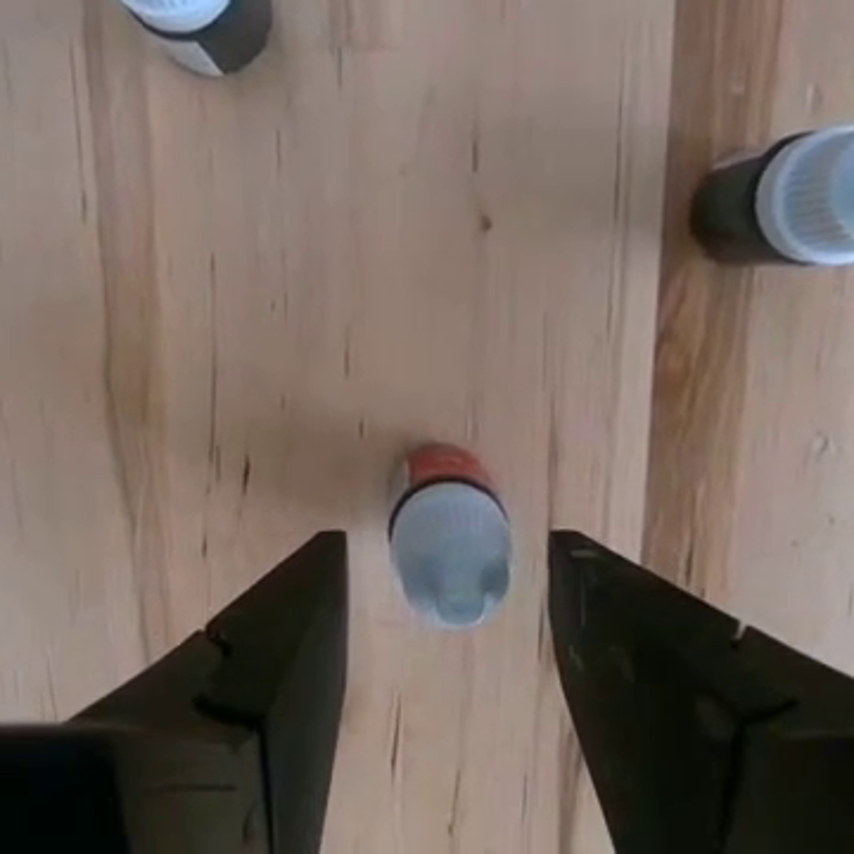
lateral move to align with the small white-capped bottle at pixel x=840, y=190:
right by 4.5 centimetres
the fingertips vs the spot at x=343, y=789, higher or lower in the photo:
higher
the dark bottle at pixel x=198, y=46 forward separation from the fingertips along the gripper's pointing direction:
3.0 centimetres
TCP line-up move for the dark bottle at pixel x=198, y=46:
left by 3.8 centimetres, up by 6.9 centimetres
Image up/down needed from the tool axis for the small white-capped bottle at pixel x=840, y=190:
up
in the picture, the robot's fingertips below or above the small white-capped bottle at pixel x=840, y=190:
below
